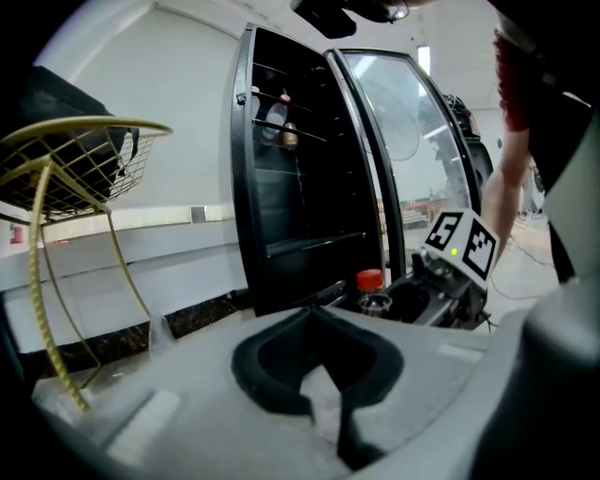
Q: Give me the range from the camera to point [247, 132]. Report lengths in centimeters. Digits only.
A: 18.3
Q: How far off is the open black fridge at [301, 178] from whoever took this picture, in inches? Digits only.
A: 24.1
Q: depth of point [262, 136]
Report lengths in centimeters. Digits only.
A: 46.5
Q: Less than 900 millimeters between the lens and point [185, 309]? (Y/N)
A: Y
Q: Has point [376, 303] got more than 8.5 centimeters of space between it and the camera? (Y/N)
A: Y
